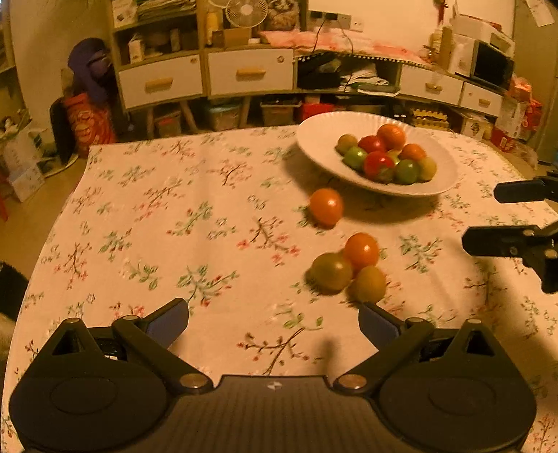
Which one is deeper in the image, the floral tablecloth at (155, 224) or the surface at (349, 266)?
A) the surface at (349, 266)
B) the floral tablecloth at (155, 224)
B) the floral tablecloth at (155, 224)
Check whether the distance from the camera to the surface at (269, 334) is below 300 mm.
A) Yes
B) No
A) Yes
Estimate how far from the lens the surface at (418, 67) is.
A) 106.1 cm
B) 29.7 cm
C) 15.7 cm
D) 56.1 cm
A) 106.1 cm
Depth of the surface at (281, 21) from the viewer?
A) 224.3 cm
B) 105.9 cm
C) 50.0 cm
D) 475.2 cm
B) 105.9 cm
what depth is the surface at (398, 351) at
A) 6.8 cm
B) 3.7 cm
A) 6.8 cm
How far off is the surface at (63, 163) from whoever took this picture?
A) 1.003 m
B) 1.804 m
A) 1.003 m
